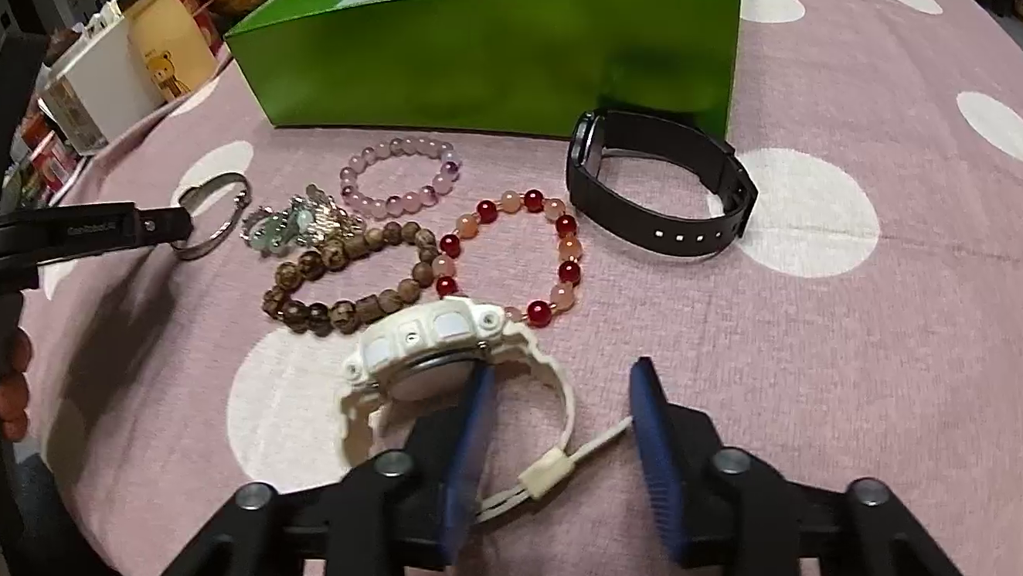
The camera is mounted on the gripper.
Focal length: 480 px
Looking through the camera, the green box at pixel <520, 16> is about six inches away.
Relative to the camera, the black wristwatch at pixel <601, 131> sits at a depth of seven inches.
